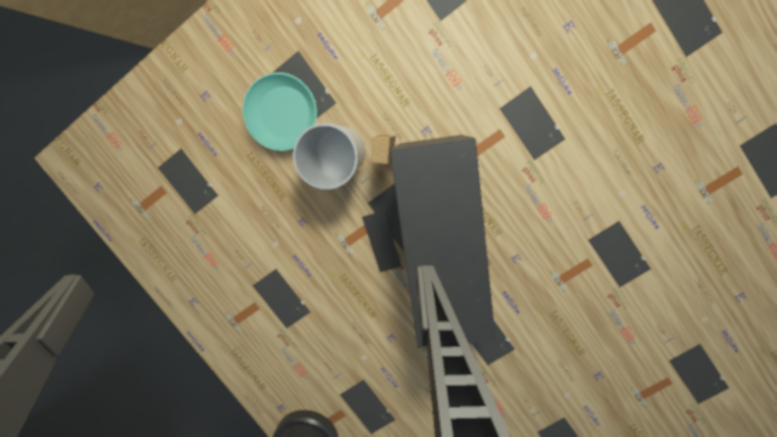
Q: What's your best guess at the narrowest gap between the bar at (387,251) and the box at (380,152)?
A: 64 mm
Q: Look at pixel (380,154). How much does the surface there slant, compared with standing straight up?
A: 89 degrees
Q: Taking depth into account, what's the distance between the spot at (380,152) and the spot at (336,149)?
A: 105 mm
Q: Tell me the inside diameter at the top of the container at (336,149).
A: 61 mm
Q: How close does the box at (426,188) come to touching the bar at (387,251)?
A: 18 mm
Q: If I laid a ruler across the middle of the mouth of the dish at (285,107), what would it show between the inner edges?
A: 82 mm
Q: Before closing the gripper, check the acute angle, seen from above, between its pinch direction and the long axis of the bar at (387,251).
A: 74 degrees
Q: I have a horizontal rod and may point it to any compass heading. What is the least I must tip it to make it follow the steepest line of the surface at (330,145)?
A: 0 degrees
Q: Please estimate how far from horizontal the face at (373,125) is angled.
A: 0 degrees
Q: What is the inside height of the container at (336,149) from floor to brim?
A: 80 mm
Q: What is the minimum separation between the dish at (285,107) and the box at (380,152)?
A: 74 mm
